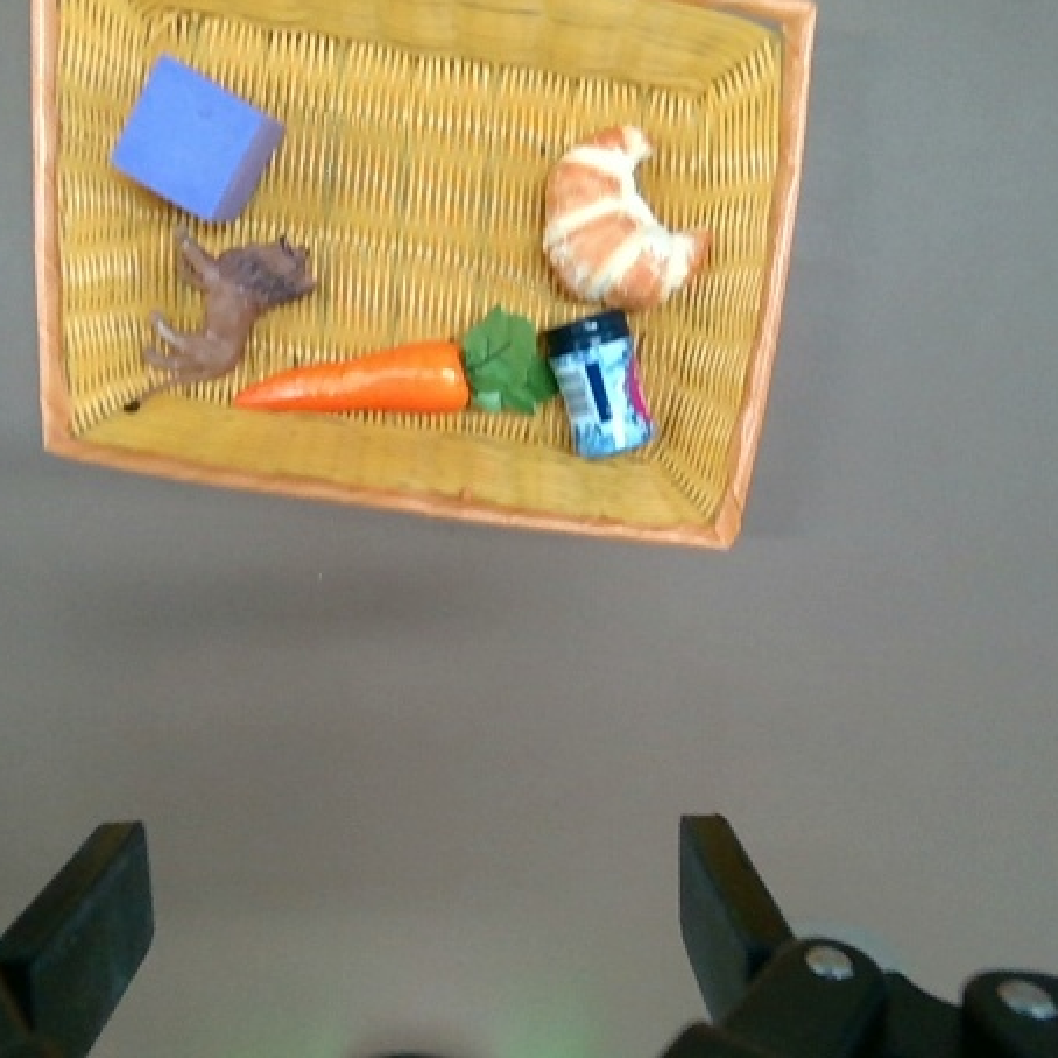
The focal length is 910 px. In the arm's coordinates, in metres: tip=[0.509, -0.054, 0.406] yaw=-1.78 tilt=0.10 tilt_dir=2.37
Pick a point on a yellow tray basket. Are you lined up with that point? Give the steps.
Yellow tray basket: pixel (75, 220)
Where the gripper would land: (487, 481)
Offset right in the picture: about -0.219 m
Offset up in the picture: about 0.145 m
Picture right, in the arm's axes = (cos(yaw), sin(yaw)) = (cos(-1.78), sin(-1.78)) = (-0.208, -0.978)
Picture up, in the arm's axes = (-sin(yaw), cos(yaw)) = (0.978, -0.208)
Move = offset right * picture right + offset up * picture up = -0.219 * (-0.208, -0.978) + 0.145 * (0.978, -0.208) = (0.187, 0.184) m
New position = tip + move = (0.509, -0.054) + (0.187, 0.184) = (0.696, 0.130) m
Length of the move = sqrt(0.187^2 + 0.184^2) = 0.262 m
Lined up (within 0.02 m)? 0.262 >= 0.02, so no
